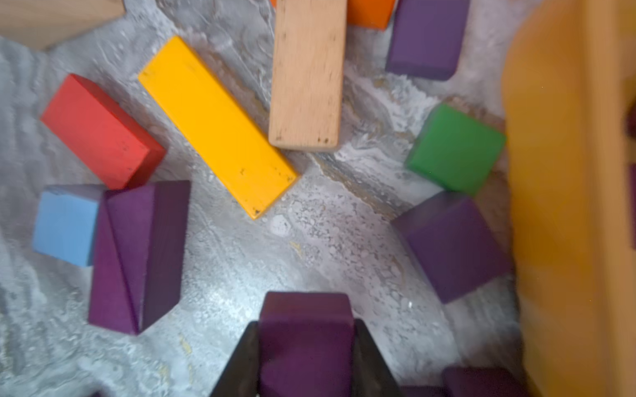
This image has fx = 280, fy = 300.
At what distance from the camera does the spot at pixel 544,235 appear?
102mm.
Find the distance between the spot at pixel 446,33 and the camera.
119mm.
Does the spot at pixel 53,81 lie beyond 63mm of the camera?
Yes.
